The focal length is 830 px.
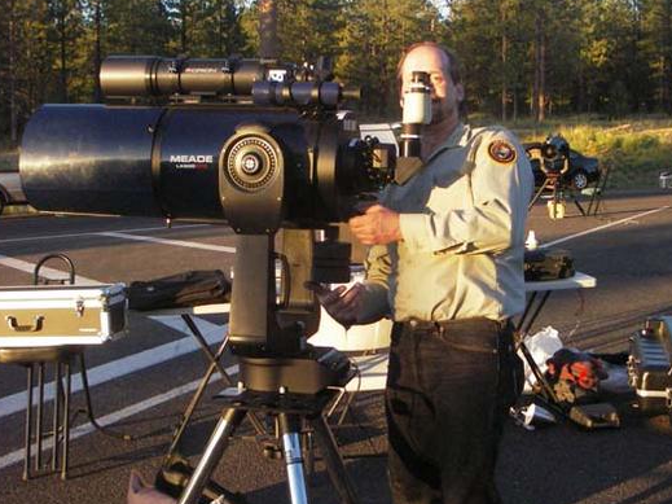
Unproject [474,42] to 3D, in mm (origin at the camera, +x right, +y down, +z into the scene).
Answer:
(10104, -15297, 60174)

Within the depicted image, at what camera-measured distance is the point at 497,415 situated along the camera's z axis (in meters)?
2.43

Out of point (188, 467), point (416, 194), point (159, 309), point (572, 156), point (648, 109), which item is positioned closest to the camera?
point (416, 194)

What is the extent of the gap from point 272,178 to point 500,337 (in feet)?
2.81

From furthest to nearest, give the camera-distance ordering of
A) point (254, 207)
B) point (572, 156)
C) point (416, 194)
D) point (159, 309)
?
point (572, 156) > point (159, 309) > point (416, 194) > point (254, 207)

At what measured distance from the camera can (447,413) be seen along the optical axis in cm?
240

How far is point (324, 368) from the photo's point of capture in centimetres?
221

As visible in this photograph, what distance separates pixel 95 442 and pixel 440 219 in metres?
3.14

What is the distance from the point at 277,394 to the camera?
2200 millimetres

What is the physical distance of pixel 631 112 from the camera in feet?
244

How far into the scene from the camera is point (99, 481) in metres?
4.14

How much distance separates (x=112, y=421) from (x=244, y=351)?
3166 millimetres

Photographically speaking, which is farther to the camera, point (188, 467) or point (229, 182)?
point (188, 467)

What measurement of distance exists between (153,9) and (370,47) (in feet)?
53.3

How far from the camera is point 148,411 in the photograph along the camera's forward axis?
5184 millimetres

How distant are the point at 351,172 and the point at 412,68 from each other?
560 millimetres

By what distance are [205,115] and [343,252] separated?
1.72ft

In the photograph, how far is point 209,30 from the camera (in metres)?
56.3

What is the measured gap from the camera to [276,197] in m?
2.02

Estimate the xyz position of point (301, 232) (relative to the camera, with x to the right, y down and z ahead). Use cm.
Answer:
(-9, -5, 227)

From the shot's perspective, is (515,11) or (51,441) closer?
(51,441)

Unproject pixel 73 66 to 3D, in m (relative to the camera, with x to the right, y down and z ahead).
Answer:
(-17.75, -12.52, 56.69)

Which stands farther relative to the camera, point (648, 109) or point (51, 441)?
point (648, 109)
